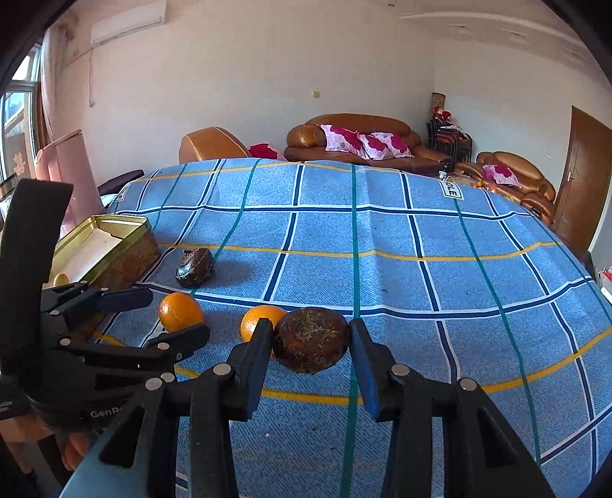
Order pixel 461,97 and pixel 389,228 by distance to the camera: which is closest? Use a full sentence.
In the depth comparison of pixel 461,97 and pixel 389,228, the closer one is pixel 389,228.
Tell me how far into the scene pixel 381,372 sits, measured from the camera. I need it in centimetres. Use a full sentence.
Pixel 381,372 sits 7 cm from the camera.
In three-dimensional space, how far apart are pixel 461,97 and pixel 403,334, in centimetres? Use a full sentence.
Measured point to point, pixel 461,97 and pixel 403,334 are 451 cm apart.
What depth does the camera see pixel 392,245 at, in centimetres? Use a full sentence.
From the lens, pixel 392,245 is about 26 cm away.
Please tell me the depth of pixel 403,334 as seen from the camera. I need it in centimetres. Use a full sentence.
From where the picture was taken, pixel 403,334 is about 17 cm away.
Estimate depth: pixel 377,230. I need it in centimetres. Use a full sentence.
Pixel 377,230 sits 28 cm from the camera.
